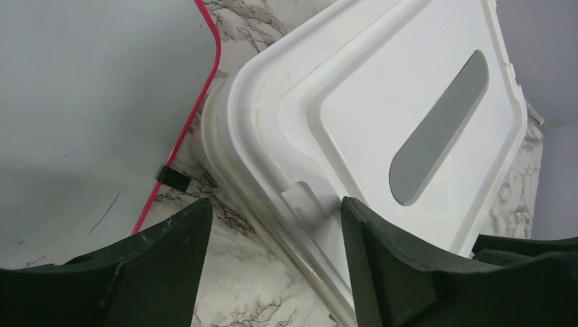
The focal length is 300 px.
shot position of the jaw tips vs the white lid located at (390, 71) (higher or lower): Lower
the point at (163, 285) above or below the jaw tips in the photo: Below
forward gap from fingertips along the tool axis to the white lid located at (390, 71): 3.0 inches
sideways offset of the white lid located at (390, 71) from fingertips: Right: 2.7 inches
